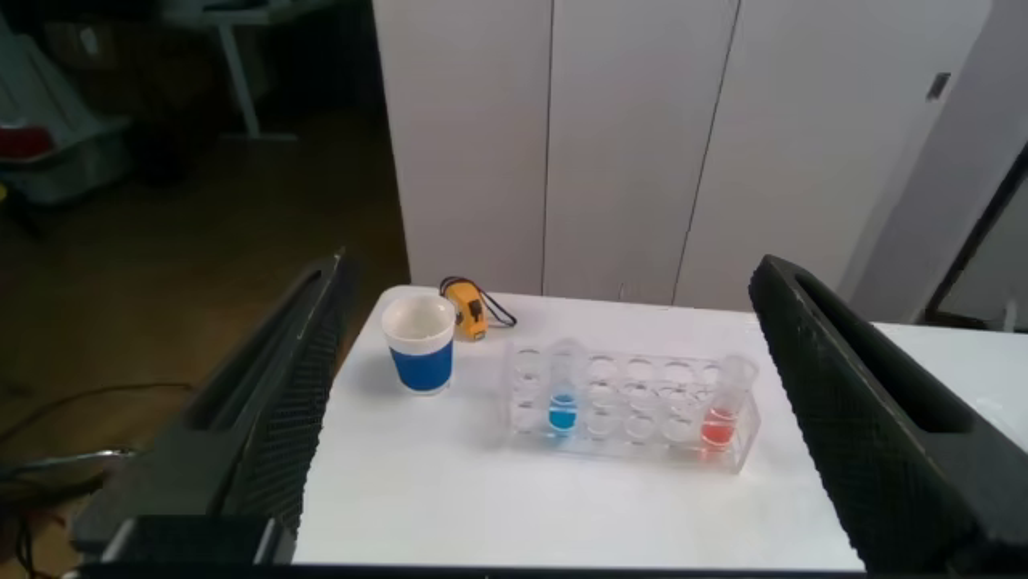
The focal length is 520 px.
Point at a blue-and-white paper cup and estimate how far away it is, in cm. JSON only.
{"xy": [420, 316], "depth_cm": 55.7}
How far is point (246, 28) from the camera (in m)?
3.02
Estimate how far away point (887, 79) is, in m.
0.93
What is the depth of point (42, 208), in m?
2.57
